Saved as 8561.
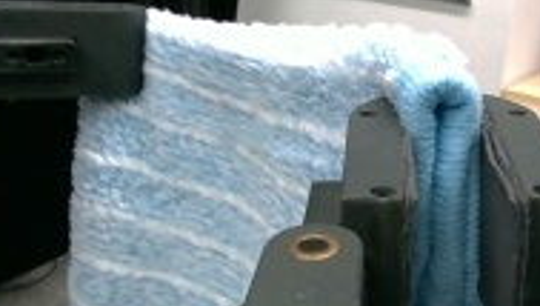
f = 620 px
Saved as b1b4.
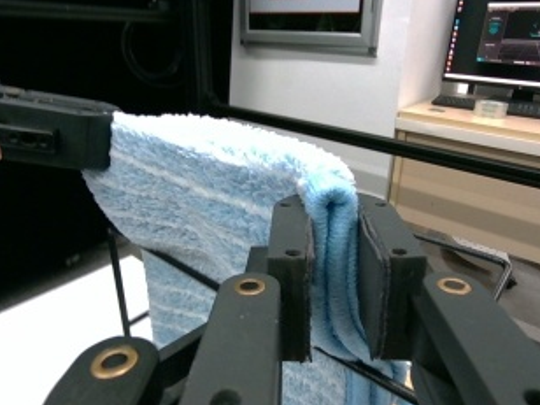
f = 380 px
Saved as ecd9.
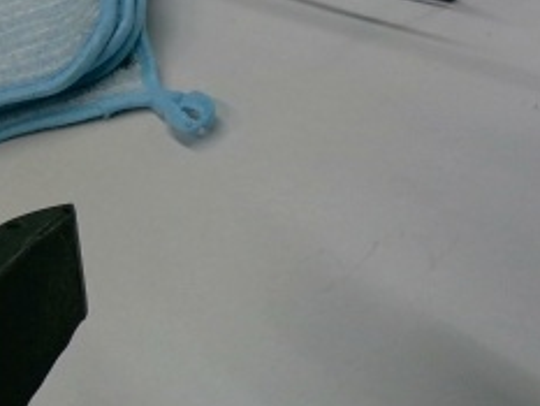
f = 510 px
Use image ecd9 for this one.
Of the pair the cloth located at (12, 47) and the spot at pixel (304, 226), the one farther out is the cloth located at (12, 47).
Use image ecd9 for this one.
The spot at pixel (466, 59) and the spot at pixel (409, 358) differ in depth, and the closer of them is the spot at pixel (409, 358).
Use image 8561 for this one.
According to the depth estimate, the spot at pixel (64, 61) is 17.1cm from the camera.
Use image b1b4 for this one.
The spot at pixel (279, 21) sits 150.2cm from the camera.
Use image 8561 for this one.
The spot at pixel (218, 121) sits 17.5cm from the camera.
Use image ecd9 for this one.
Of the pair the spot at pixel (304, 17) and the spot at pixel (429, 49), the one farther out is the spot at pixel (304, 17).
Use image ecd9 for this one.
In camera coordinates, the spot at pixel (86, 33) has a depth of 23.7cm.
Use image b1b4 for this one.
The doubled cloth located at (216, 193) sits 12.7cm from the camera.
